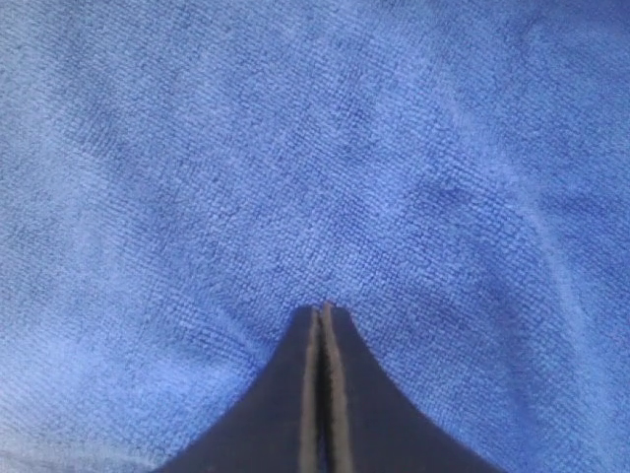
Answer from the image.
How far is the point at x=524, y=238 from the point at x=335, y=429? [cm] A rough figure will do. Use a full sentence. Taking depth into account, the point at x=524, y=238 and the point at x=335, y=429 are 7 centimetres apart.
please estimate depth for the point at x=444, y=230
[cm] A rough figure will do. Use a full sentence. From the lens, the point at x=444, y=230 is about 12 centimetres away.
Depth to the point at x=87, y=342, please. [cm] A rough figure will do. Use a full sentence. The point at x=87, y=342 is at a depth of 12 centimetres.
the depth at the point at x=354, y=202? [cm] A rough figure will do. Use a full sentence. The point at x=354, y=202 lies at roughly 12 centimetres from the camera.
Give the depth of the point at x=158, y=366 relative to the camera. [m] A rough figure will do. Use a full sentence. The range from the camera to the point at x=158, y=366 is 0.12 metres.
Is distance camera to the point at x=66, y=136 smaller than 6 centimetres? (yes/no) No
